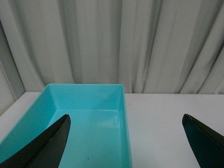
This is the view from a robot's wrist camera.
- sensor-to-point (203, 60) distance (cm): 50.5
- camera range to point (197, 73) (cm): 53.8
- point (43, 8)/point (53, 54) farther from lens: point (53, 54)
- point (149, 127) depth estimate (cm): 43.1
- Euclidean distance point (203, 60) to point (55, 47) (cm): 52.3
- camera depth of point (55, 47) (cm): 45.9
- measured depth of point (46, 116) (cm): 42.5
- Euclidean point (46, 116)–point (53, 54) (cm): 20.6
